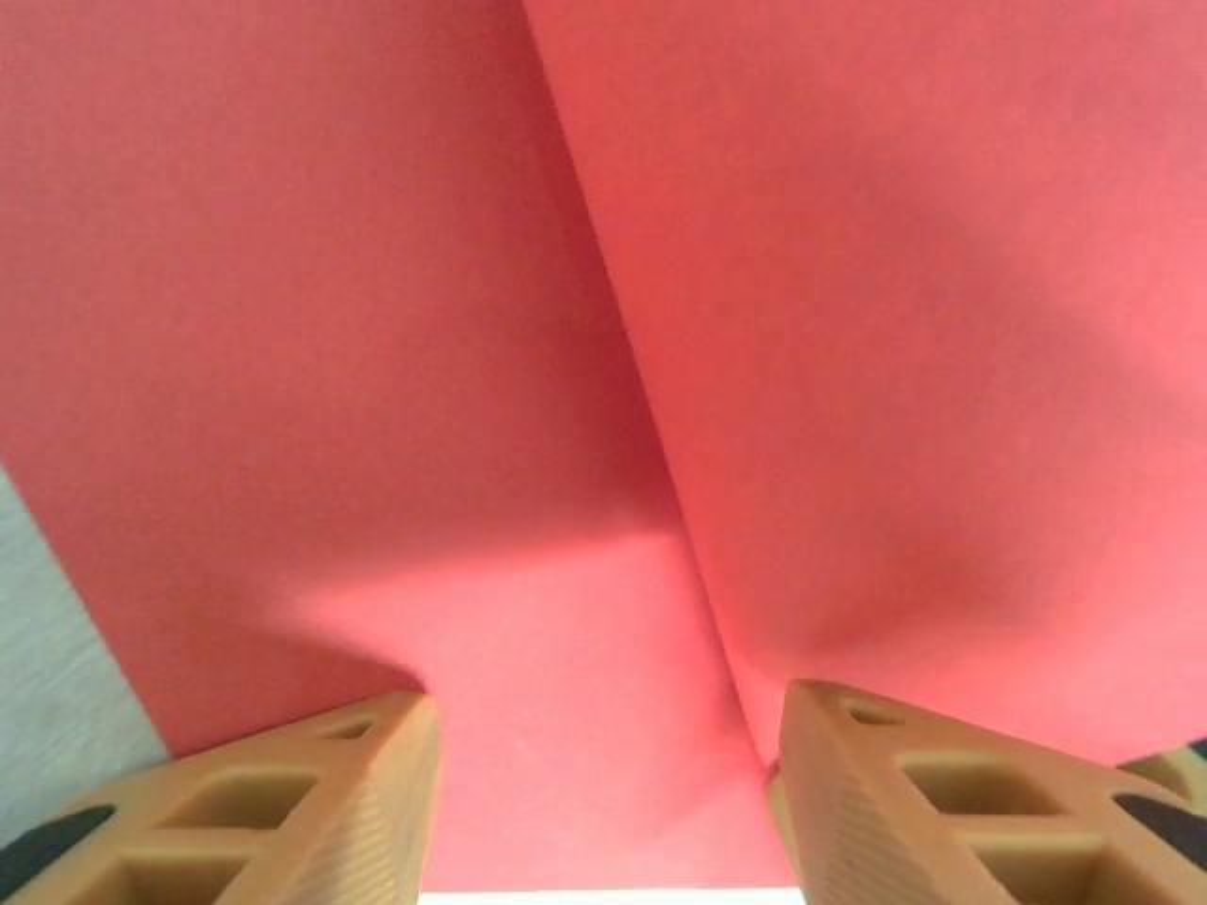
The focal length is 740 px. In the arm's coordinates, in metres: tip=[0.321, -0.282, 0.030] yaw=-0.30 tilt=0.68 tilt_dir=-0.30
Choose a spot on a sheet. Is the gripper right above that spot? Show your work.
Sheet: at (378, 283)
Spot straight below the gripper: (578, 693)
Offset right in the picture ≈ -0.018 m
Offset up in the picture ≈ 0.055 m
Picture right, in the arm's axes = (cos(yaw), sin(yaw)) = (cos(-0.30), sin(-0.30)) = (0.955, -0.296)
Picture up, in the arm's axes = (-sin(yaw), cos(yaw)) = (0.296, 0.955)
Move = offset right × picture right + offset up × picture up = -0.018 × (0.955, -0.296) + 0.055 × (0.296, 0.955) = (-0.001, 0.058) m
Goal = tip + move = (0.321, -0.282) + (-0.001, 0.058) = (0.320, -0.224) m
Distance to move = √((-0.001)² + 0.058²) = 0.058 m
Lined up (within 0.02 m)? 0.058 ≥ 0.02, so no
